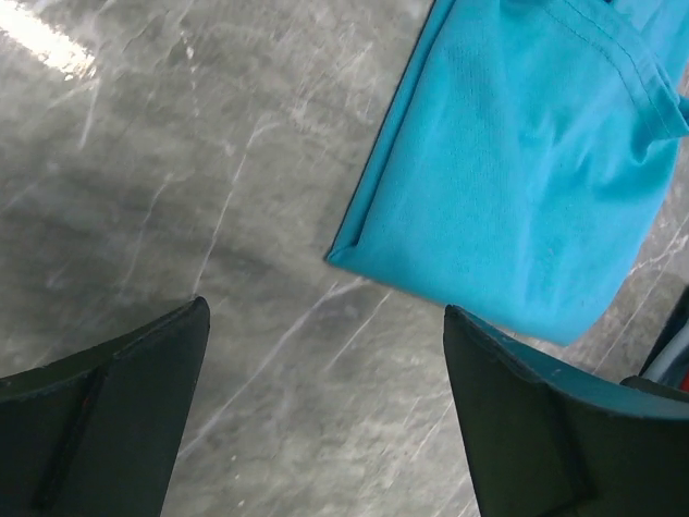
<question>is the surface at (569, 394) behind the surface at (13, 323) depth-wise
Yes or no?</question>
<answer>no</answer>
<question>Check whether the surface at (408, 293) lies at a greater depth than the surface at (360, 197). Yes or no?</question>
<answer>yes</answer>
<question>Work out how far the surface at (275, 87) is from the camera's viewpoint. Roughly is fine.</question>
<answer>0.15 m</answer>
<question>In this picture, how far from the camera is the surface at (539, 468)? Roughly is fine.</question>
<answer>0.08 m</answer>
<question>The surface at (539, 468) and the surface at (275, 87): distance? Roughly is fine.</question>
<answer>0.13 m</answer>
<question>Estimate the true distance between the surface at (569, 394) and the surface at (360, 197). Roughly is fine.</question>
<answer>0.12 m</answer>
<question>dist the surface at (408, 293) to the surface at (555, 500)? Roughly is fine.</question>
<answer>0.14 m</answer>
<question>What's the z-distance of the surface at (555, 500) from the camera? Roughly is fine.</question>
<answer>0.07 m</answer>
